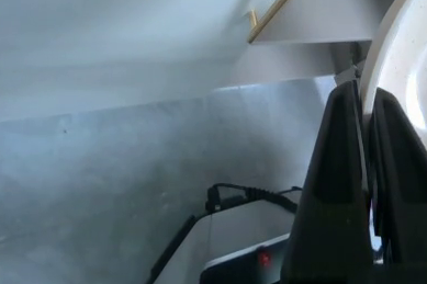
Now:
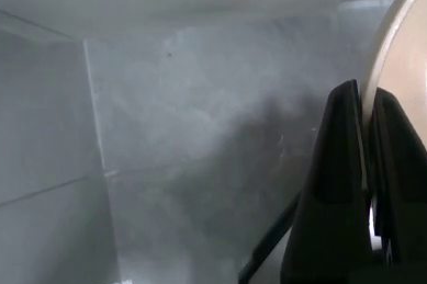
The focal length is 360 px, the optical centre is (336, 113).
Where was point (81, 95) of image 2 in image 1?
out of view
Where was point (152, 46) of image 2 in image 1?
[48, 125]
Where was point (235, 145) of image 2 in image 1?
[124, 201]
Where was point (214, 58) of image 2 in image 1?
[106, 133]
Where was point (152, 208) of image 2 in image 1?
[41, 266]
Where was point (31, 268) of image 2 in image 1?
out of view
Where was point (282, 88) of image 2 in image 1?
[165, 153]
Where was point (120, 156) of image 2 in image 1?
[10, 222]
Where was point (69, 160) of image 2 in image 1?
out of view
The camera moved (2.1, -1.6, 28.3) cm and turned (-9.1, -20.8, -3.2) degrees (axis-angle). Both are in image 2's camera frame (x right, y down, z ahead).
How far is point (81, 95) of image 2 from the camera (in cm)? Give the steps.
In image 1: out of view, so can't triangulate
Depth by eye: about 57.8 cm
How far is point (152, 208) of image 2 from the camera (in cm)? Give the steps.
In image 1: (41, 266)
Lens distortion: small
With the camera's turn undone = (41, 266) rotated by (9.1, 20.8, 3.2) degrees = (218, 171)
Shift in x = 218 - 152 = 66 px
Pixels from centre = 218 - 336 = -118 px
Depth = (focal length * move right - pixels from centre * move ahead) / shift = (360 * 2.1 - (-118) * 28.3) / 66 = (756 - (-3339.4)) / 66 = 4095.4 / 66 = 62.1 cm
